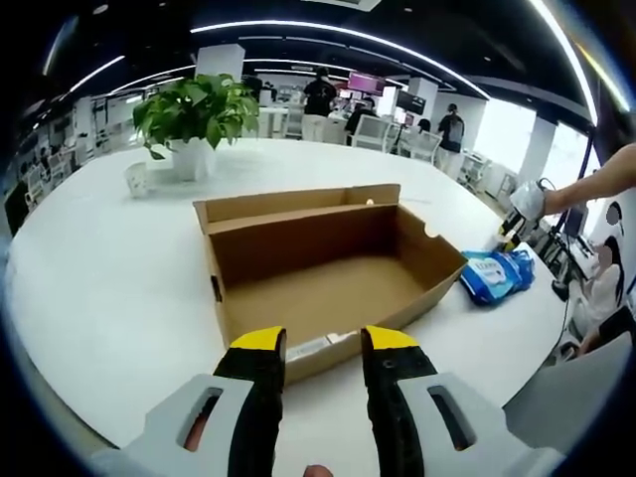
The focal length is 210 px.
What's the camera's distance to the open cardboard shoe box near (328,273)?
Measured from the camera, the open cardboard shoe box near (328,273) is 30.4 cm away.
So how far away from us is the blue packs near (497,273) in this picture?
Judging by eye, the blue packs near (497,273) are 30.7 cm from the camera.
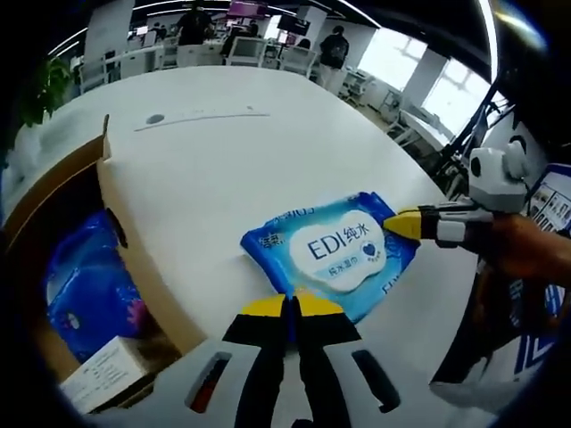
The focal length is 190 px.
What's the camera's distance to the blue soft wipes pack near (337,252)?
Measured from the camera, the blue soft wipes pack near (337,252) is 16.6 cm away.
So how far away from us is the point at (195,293) in this picture?
Judging by eye, the point at (195,293) is 14.0 cm from the camera.
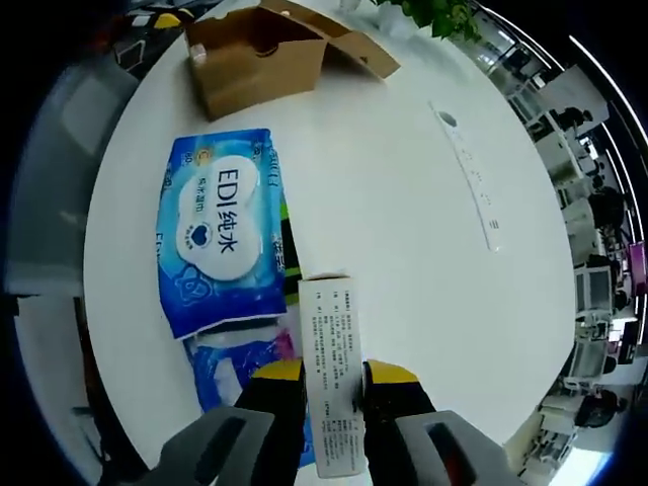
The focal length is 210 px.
What's the camera's distance to the slim white carton near (334,375)?
Measured from the camera, the slim white carton near (334,375) is 8.8 cm away.
So how far away from us is the point at (318,410) in this picture?
Judging by eye, the point at (318,410) is 8.4 cm from the camera.
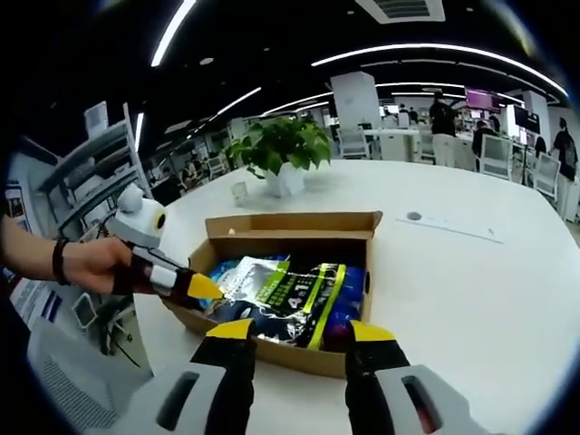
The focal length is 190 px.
What's the camera's distance to the open shoe box near (271,344)?
Measured from the camera, the open shoe box near (271,344) is 15.4 cm away.
So how far away from us is the point at (279,263) in this picture?
Judging by eye, the point at (279,263) is 26.0 cm from the camera.
